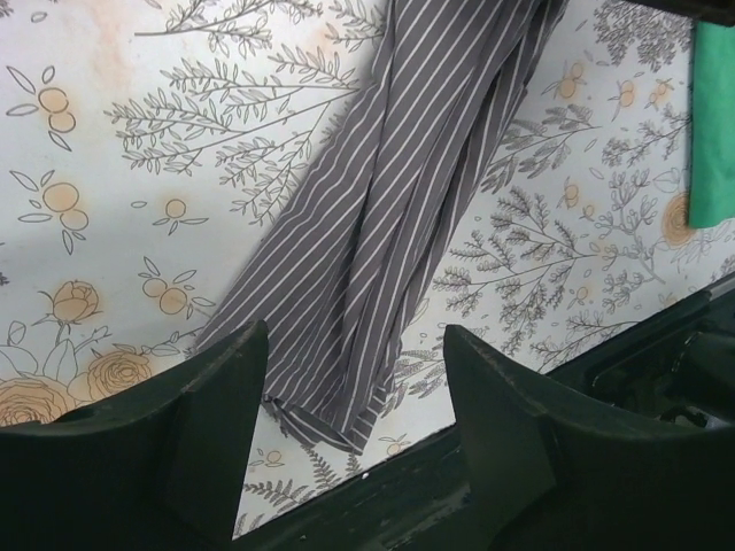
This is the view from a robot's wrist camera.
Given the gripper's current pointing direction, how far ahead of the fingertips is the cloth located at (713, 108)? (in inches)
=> 7.3 in
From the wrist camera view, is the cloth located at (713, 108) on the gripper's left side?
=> nope
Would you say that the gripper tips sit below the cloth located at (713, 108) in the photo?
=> yep
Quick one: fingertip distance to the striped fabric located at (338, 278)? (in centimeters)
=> 6.5 cm
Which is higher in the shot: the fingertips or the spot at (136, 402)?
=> the fingertips
